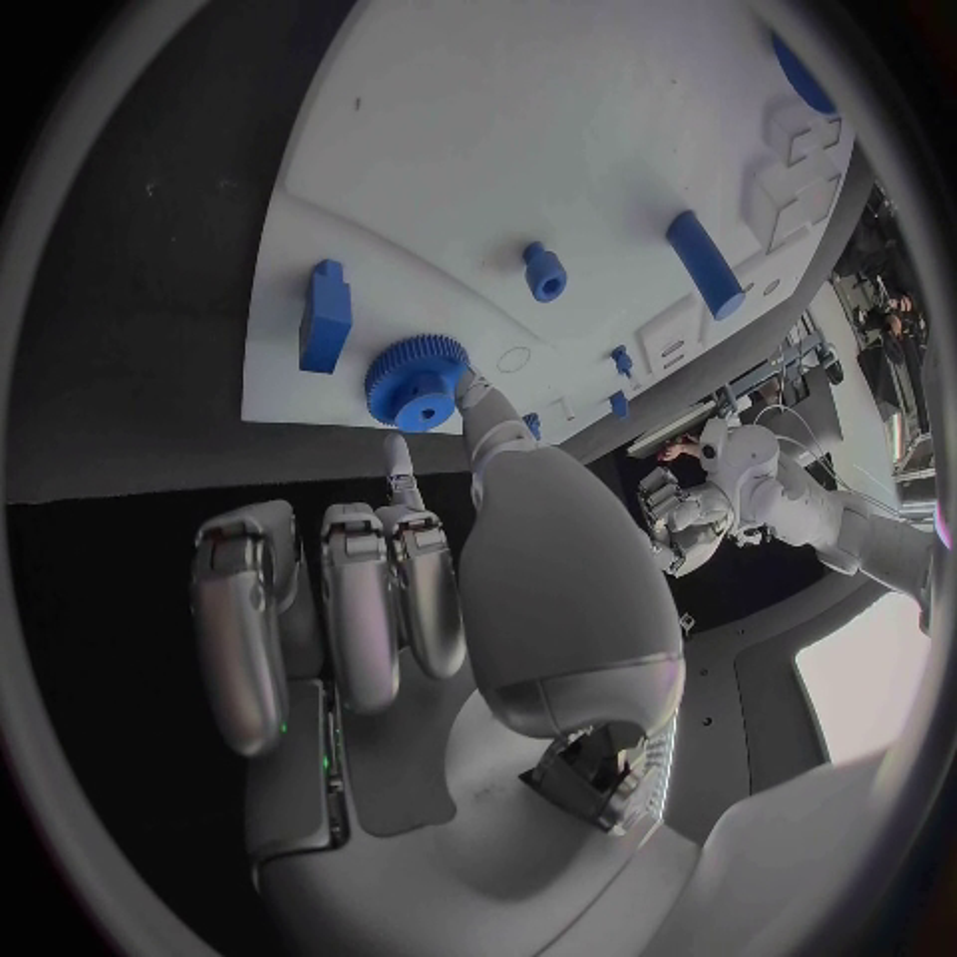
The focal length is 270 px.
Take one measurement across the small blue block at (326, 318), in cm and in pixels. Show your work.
True size ≈ 3.1 cm
Edge pixels: (317, 371), (337, 261)
Size in pixels = √((337 - 317)² + (371 - 261)²) = 112 px
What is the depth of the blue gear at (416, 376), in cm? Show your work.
True size ≈ 4.4 cm
Edge pixels: (416, 337), (416, 431)
Size in pixels = 431 - 337 = 94 px
Distance = focal length × true size / size in pixels = 270 × 4.4 / 94 = 12.6 cm
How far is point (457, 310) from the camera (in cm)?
11.3
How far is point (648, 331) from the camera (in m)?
0.168
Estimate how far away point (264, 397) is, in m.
0.111
